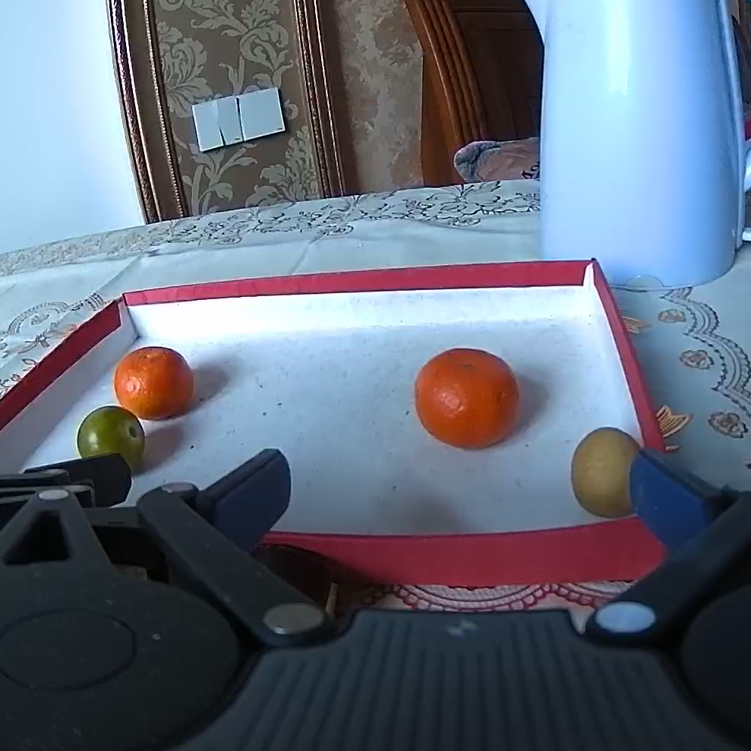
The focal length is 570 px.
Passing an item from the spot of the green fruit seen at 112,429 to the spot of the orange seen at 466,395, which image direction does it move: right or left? right
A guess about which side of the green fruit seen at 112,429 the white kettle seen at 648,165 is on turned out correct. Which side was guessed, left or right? right
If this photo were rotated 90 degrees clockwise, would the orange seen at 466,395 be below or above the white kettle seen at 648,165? above
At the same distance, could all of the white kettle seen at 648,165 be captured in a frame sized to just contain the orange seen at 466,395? no
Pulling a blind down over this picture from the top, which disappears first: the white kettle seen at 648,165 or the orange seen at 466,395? the white kettle
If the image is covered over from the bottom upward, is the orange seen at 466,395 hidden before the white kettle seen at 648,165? yes
